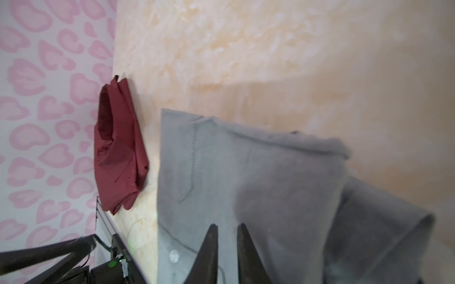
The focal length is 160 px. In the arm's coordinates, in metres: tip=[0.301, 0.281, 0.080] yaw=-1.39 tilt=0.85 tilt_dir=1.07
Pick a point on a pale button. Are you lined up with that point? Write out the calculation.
Pale button: at (174, 256)
Spot straight below the gripper: (276, 200)
Offset right in the image ≈ -0.082 m
Offset up in the image ≈ -0.054 m
Image right, in the arm's axes = (cos(yaw), sin(yaw)) = (cos(-1.39), sin(-1.39)) = (0.180, -0.984)
Image up, in the arm's axes = (-sin(yaw), cos(yaw)) = (0.984, 0.180)
Move = offset right × image right + offset up × image up = -0.082 × (0.180, -0.984) + (-0.054) × (0.984, 0.180) = (-0.068, 0.071) m
Target = tip + move = (0.301, 0.281) + (-0.068, 0.071) = (0.233, 0.352) m
Distance to move = √((-0.068)² + 0.071²) = 0.098 m
Lined up (within 0.02 m)? 0.098 ≥ 0.02, so no
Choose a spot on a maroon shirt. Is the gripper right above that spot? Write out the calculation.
Maroon shirt: at (120, 155)
Spot straight below the gripper: (276, 200)
Offset right in the image ≈ -0.328 m
Offset up in the image ≈ 0.033 m
Image right, in the arm's axes = (cos(yaw), sin(yaw)) = (cos(-1.39), sin(-1.39)) = (0.180, -0.984)
Image up, in the arm's axes = (-sin(yaw), cos(yaw)) = (0.984, 0.180)
Move = offset right × image right + offset up × image up = -0.328 × (0.180, -0.984) + 0.033 × (0.984, 0.180) = (-0.027, 0.329) m
Target = tip + move = (0.301, 0.281) + (-0.027, 0.329) = (0.274, 0.610) m
Distance to move = √((-0.027)² + 0.329²) = 0.330 m
Lined up (within 0.02 m)? 0.330 ≥ 0.02, so no
